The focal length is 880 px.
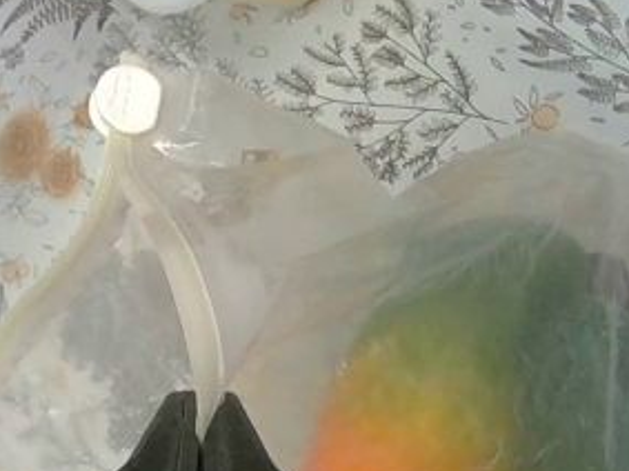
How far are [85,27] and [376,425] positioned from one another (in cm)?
35.5

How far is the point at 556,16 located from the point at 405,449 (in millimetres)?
221

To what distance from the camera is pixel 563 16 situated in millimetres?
389

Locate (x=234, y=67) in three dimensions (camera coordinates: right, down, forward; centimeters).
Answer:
(-4.3, -8.7, 46.1)

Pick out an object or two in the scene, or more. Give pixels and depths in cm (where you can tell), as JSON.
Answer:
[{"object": "zipper strip", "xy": [196, 303]}, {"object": "orange fruit", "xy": [412, 452], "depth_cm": 25.1}]

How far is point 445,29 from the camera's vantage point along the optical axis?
412 millimetres

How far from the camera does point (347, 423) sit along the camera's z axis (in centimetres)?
25.4

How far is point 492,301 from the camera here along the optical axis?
26.9 centimetres

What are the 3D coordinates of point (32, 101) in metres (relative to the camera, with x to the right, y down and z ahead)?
(-0.173, -0.083, 0.527)

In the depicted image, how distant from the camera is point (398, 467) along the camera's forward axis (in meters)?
0.250

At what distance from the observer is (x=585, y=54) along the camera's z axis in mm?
381

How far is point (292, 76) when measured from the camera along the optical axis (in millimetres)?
444

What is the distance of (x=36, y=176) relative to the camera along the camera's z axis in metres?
0.514
